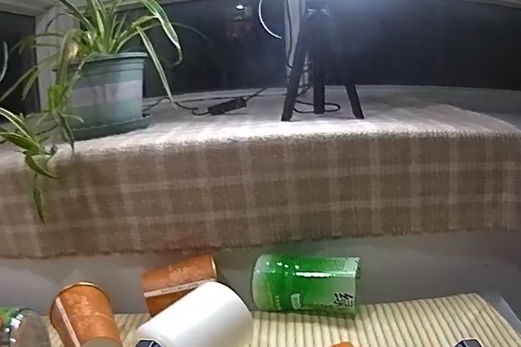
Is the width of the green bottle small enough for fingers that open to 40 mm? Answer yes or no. no
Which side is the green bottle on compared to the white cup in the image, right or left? right
